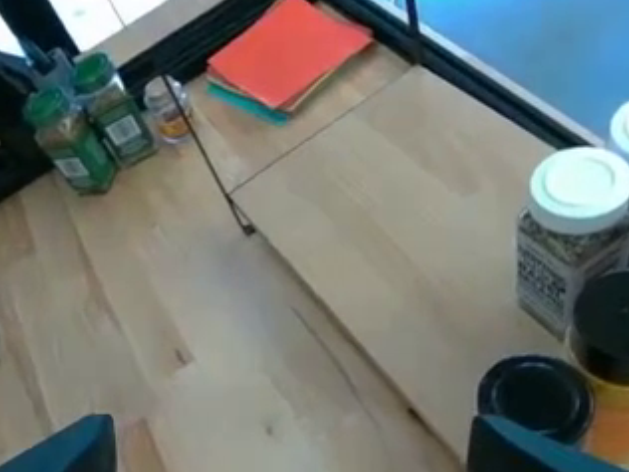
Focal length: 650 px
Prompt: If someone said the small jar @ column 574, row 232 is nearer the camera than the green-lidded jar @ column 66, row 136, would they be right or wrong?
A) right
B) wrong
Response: A

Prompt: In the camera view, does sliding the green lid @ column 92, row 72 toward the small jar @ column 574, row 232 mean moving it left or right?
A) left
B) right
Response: B

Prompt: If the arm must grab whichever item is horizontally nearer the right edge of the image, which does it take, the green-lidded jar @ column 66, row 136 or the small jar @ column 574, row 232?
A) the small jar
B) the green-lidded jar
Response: A

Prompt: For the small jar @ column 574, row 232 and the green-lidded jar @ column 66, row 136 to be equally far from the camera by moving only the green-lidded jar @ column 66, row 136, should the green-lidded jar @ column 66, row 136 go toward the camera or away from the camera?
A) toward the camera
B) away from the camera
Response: A

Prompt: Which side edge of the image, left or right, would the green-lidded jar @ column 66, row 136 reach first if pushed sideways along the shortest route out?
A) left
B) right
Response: A

